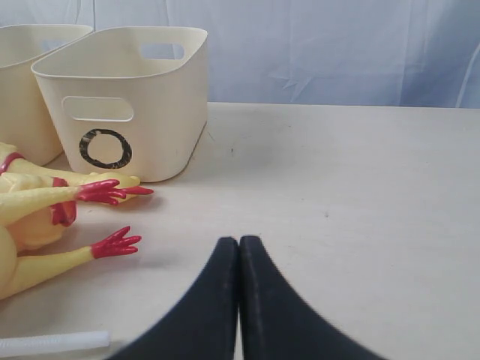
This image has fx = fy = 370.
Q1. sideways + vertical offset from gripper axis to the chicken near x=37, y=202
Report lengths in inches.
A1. Left by 6.7 inches, down by 2.8 inches

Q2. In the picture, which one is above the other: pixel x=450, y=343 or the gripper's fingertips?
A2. The gripper's fingertips

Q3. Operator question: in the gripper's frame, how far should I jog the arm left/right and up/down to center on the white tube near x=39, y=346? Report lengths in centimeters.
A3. Left by 14.7 centimeters, down by 15.3 centimeters

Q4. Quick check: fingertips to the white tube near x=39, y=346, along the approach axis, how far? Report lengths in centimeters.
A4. 11.3 centimeters

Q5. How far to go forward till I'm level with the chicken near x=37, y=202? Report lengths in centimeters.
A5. 19.0 centimeters

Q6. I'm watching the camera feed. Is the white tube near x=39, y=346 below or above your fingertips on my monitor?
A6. Below

